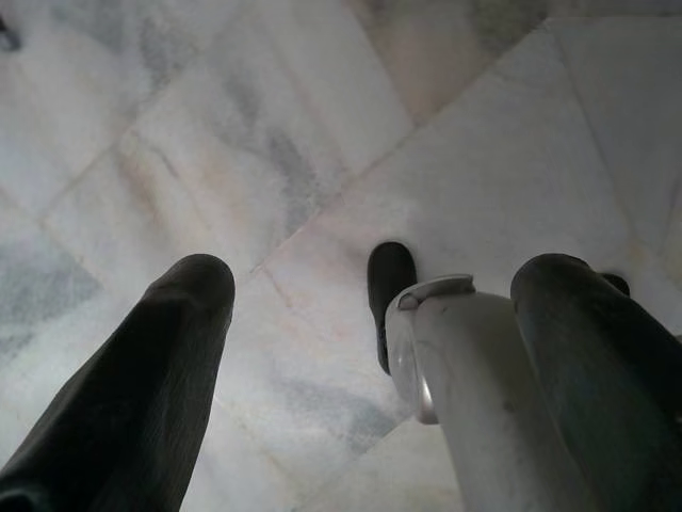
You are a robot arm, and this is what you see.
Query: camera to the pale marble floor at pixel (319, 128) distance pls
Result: about 60.3 cm
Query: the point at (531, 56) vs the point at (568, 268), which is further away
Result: the point at (531, 56)
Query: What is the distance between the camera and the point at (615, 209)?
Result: about 60.1 cm
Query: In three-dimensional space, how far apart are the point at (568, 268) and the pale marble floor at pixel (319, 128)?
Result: about 54.9 cm
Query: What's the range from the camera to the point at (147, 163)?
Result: about 61.5 cm
